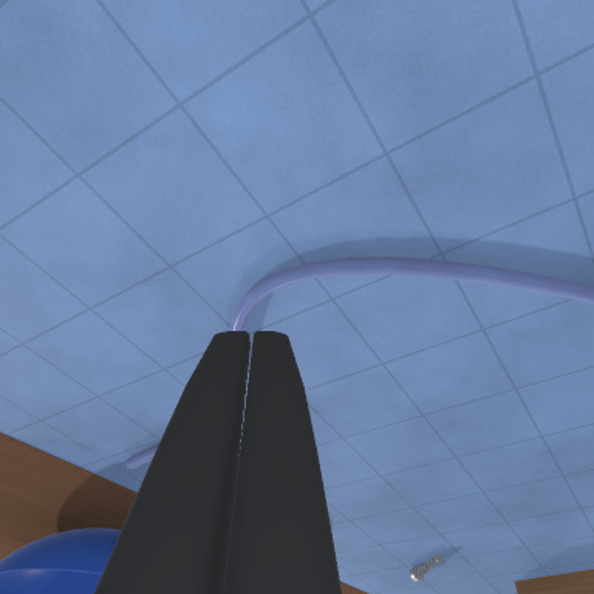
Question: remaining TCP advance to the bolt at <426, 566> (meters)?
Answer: It's 0.082 meters.

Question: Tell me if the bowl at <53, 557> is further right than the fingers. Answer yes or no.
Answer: No.

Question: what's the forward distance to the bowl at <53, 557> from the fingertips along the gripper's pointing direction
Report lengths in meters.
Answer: About 0.060 meters, forward only.

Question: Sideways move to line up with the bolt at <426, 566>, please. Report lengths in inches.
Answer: My estimate is 3.9 inches right.

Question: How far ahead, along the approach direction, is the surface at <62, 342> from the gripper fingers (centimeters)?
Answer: About 7.9 centimeters.

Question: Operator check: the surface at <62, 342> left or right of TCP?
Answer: Left for the surface at <62, 342>.

